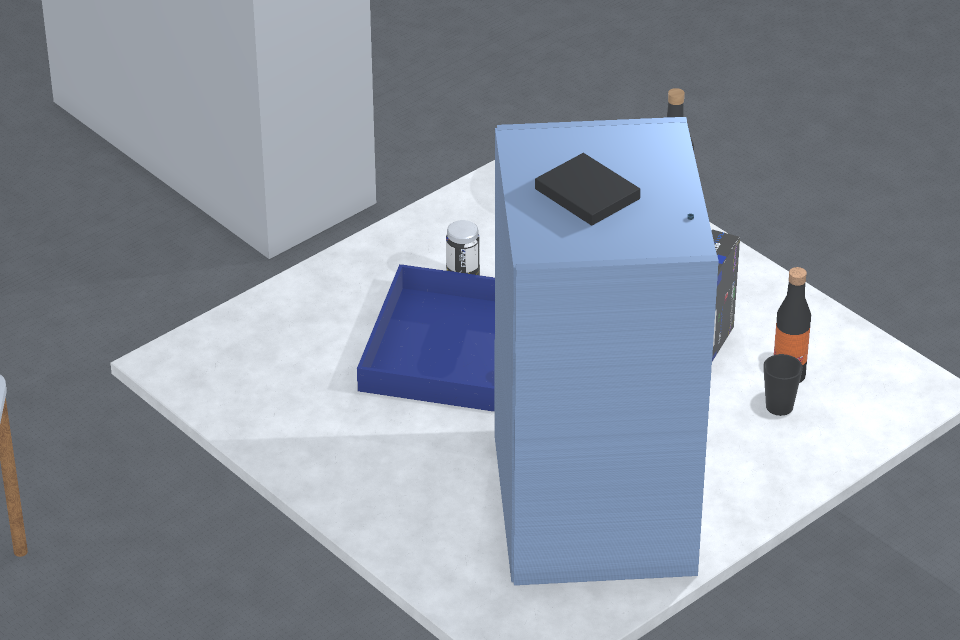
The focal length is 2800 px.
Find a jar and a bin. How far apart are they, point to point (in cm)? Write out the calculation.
Jar: at (463, 248), depth ≈ 512.0 cm
Bin: at (434, 340), depth ≈ 507.7 cm
Offset across the image ≈ 17.6 cm
Depth offset = 512.0 - 507.7 = 4.3 cm
Distance = sqrt(offset across the image^2 + depth offset^2) = sqrt(17.6^2 + 4.3^2) = 18.1 cm
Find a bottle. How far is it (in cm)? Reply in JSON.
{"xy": [794, 320], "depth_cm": 489.3}
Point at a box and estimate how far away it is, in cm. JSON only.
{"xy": [587, 189], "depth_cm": 429.9}
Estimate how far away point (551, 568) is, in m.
4.573
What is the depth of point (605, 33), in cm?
714.3
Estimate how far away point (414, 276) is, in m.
5.171
